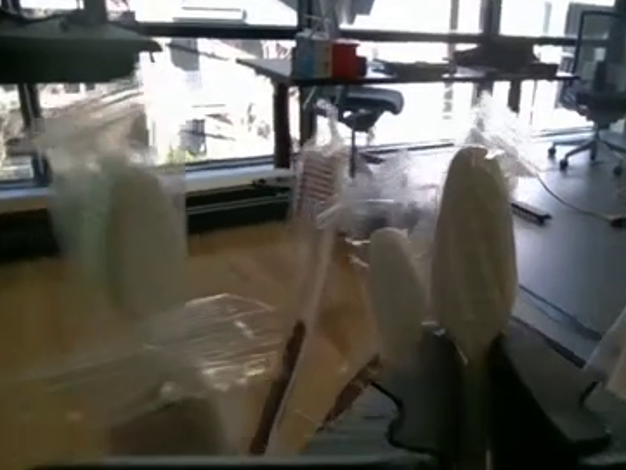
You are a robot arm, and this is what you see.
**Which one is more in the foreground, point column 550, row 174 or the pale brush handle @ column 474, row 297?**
the pale brush handle @ column 474, row 297

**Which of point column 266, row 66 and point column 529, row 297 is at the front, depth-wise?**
point column 529, row 297

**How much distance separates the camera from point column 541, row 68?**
9.2 feet

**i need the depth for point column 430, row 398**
0.2 feet

